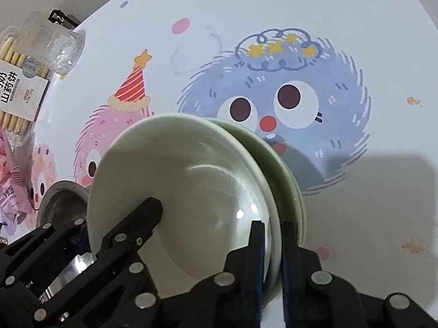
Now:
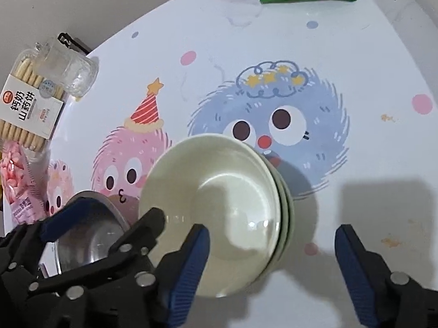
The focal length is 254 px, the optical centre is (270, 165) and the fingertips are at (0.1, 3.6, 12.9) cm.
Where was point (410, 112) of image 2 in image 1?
out of view
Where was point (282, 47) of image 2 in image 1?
[291, 15]
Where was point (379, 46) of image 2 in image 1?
[404, 19]
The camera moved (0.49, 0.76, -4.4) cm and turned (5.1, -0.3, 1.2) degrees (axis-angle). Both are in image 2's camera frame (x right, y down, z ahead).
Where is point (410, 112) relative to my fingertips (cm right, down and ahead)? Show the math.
Match in image 1: out of view, so can't triangulate
Depth by eye ≈ 23.3 cm
Right of the camera ≈ 14.7 cm
Down from the camera ≈ -5.5 cm
From the fingertips = (right, down, depth) - fingertips = (14.7, -5.5, 23.3) - (0.1, 3.6, 12.9) = (14.6, -9.1, 10.4) cm
Between the fingers? no
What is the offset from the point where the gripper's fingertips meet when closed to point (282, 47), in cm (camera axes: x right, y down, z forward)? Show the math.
Match in image 1: (291, 15)
Lens distortion: too large to triangulate
Depth by eye ≈ 28.0 cm
Right of the camera ≈ 1.4 cm
Down from the camera ≈ -14.0 cm
From the fingertips = (right, down, depth) - fingertips = (1.4, -14.0, 28.0) - (0.1, 3.6, 12.9) = (1.3, -17.6, 15.1) cm
Between the fingers? no
